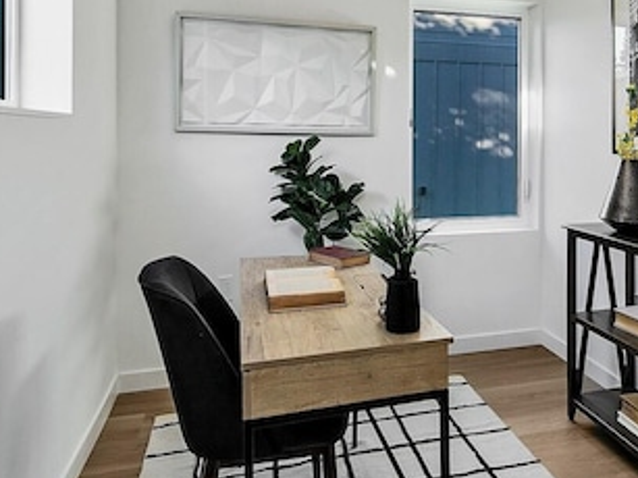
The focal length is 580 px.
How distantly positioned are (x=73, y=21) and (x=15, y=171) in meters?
0.72

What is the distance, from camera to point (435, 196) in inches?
136

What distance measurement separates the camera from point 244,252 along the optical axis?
319cm

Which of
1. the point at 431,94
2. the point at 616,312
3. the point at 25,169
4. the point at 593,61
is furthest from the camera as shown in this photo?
the point at 431,94

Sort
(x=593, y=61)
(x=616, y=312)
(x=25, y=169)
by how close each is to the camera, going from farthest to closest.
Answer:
(x=593, y=61), (x=616, y=312), (x=25, y=169)

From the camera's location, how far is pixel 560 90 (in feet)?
10.2

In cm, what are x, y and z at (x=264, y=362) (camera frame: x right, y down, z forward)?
(-11, 27, 134)

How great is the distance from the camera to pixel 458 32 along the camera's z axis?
3356 mm

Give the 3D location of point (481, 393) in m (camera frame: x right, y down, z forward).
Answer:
(0.83, 0.76, 2.90)

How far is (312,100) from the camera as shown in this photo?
10.2 ft

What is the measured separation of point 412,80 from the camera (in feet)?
10.8

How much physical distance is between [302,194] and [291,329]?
1399mm

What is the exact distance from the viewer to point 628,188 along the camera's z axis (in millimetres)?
2184

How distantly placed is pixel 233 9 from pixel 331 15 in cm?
51

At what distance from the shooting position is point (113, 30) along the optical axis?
9.36ft

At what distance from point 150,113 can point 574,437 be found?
252 centimetres

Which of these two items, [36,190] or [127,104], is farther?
[127,104]

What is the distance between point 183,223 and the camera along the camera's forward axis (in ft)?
10.3

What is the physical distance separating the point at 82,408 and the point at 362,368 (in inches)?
60.5

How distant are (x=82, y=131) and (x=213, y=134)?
831mm

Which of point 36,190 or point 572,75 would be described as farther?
point 572,75

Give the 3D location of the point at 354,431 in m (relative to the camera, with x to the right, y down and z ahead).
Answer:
(0.16, 0.76, 2.41)

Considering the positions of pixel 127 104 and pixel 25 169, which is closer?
pixel 25 169
